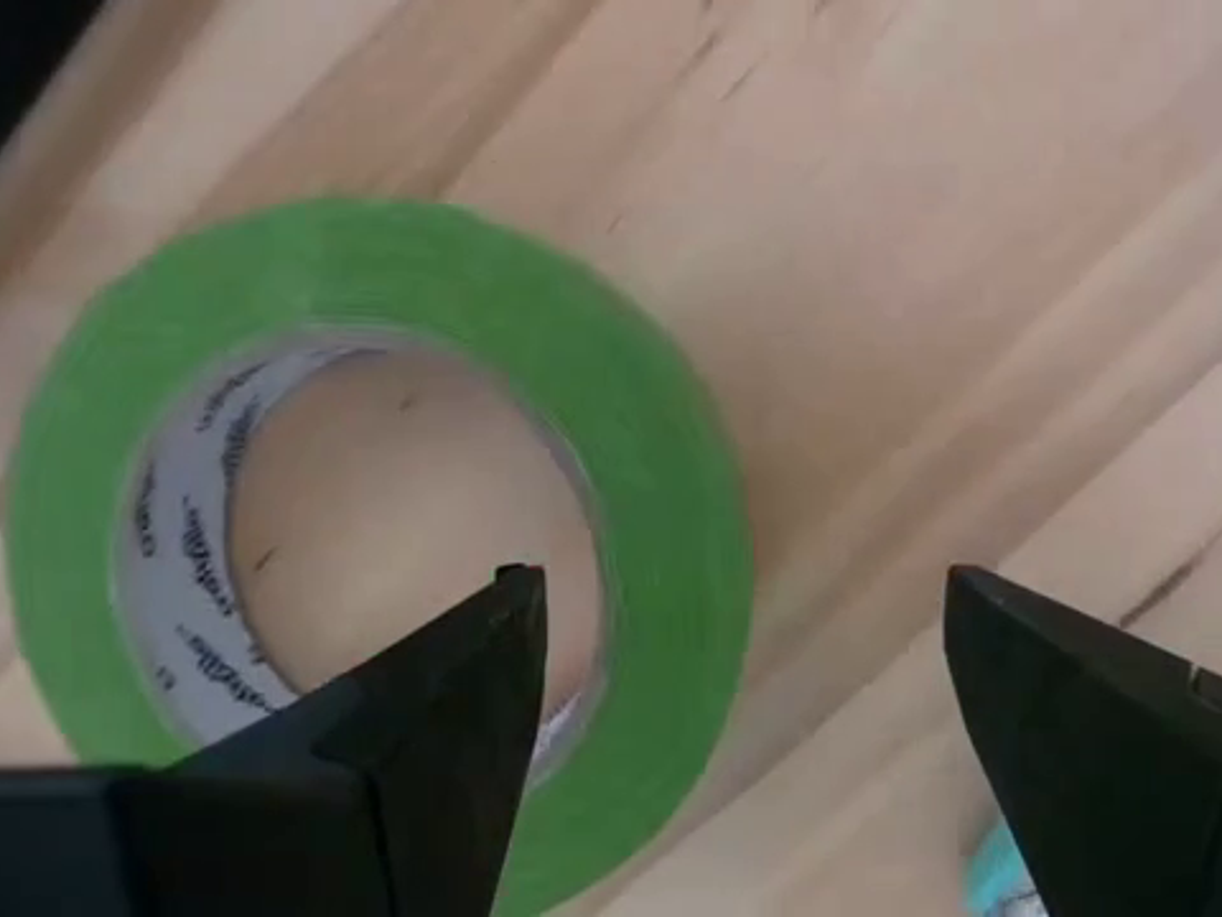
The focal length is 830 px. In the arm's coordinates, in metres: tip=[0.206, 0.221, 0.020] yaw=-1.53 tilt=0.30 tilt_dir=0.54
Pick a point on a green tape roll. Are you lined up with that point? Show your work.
Green tape roll: pixel (324, 278)
Where the gripper would land: (761, 586)
Gap right in the picture ≈ -0.065 m
Gap up in the picture ≈ 0.046 m
Picture right, in the arm's axes = (cos(yaw), sin(yaw)) = (cos(-1.53), sin(-1.53)) = (0.041, -0.999)
Picture up, in the arm's axes = (-sin(yaw), cos(yaw)) = (0.999, 0.041)
Move = gap right × picture right + gap up × picture up = -0.065 × (0.041, -0.999) + 0.046 × (0.999, 0.041) = (0.043, 0.067) m
Goal = tip + move = (0.206, 0.221) + (0.043, 0.067) = (0.249, 0.288) m
Distance to move = √(0.043² + 0.067²) = 0.080 m
Lined up (within 0.02 m)? 0.080 ≥ 0.02, so no
